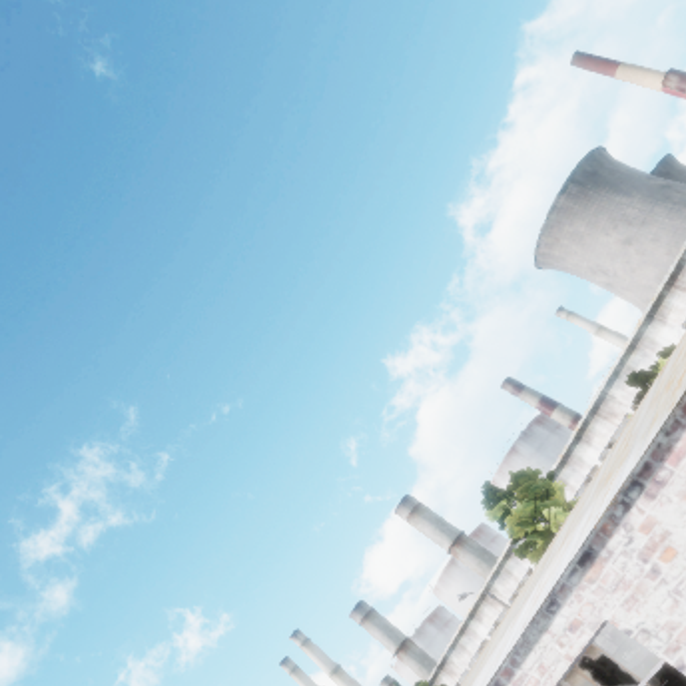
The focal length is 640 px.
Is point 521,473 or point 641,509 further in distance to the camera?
point 521,473

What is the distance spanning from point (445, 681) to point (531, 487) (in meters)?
35.0

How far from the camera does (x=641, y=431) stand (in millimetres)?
9798

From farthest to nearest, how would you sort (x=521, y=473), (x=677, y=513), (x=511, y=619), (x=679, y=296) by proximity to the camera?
(x=679, y=296) → (x=521, y=473) → (x=511, y=619) → (x=677, y=513)

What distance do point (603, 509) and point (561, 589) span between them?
1441 mm

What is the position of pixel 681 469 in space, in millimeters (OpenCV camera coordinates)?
(4008, 1568, 7885)

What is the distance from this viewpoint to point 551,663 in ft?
30.6

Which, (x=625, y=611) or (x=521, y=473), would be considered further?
(x=521, y=473)

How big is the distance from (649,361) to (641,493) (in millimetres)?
35030

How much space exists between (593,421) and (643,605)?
36.3 metres

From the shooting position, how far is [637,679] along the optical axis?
70.3ft

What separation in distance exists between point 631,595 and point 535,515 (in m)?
18.7

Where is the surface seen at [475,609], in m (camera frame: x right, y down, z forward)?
(10.52, 21.56, 50.38)

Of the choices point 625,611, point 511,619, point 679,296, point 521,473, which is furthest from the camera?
point 679,296

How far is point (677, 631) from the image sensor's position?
821cm

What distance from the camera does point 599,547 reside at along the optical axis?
861 cm

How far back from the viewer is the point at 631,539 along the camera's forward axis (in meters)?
8.36

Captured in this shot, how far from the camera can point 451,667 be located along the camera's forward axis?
2079 inches

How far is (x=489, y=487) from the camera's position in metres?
28.7

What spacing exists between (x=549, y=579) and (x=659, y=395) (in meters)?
3.36

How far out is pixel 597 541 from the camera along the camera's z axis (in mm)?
8617

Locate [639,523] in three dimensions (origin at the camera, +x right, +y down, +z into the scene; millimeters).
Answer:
(3730, 2343, 8265)
